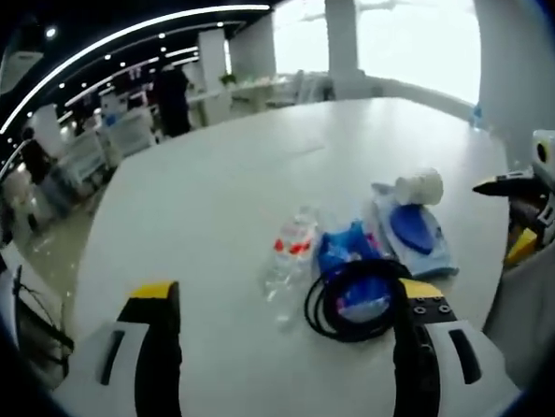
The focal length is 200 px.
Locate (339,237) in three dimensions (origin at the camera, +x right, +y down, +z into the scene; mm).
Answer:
(88, 42, 270)

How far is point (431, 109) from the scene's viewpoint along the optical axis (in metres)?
1.163

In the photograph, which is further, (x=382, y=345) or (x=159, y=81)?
(x=159, y=81)

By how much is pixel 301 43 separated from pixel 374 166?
3.780 meters

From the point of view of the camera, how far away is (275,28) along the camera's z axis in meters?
3.017

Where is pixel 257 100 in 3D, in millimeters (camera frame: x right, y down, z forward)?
(-372, -1912, 3157)

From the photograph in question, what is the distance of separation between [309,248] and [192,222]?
0.787ft

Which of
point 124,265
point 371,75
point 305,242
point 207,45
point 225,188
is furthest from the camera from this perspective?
point 207,45

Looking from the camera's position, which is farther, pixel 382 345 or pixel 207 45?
pixel 207 45

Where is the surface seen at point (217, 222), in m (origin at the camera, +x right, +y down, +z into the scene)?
(-0.109, 0.027, 0.348)

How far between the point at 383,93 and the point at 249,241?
8.829 feet

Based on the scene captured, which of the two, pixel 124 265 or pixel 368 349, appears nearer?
pixel 368 349

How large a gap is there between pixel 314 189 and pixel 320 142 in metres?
0.263

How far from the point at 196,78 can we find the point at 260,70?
6.121 ft

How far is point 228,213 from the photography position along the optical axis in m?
0.366

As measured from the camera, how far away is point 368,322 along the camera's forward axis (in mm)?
159

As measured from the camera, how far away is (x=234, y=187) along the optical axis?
1.424 feet

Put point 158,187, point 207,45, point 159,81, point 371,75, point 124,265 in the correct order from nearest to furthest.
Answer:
point 124,265
point 158,187
point 159,81
point 371,75
point 207,45

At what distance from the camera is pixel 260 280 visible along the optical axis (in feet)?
0.831

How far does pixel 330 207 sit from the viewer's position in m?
0.352

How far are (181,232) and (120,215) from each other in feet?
0.776

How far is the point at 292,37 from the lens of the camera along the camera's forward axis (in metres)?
2.833

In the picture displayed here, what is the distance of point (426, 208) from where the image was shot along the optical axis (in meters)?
0.316
